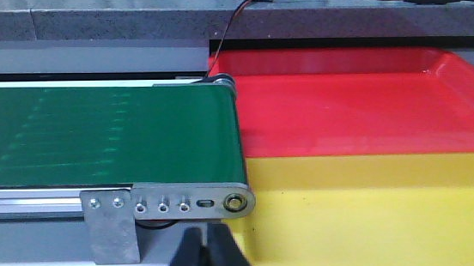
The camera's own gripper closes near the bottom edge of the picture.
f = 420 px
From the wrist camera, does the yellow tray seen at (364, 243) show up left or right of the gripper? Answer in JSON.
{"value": "right"}
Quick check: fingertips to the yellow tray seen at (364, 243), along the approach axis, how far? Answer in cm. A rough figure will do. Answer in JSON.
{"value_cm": 18}
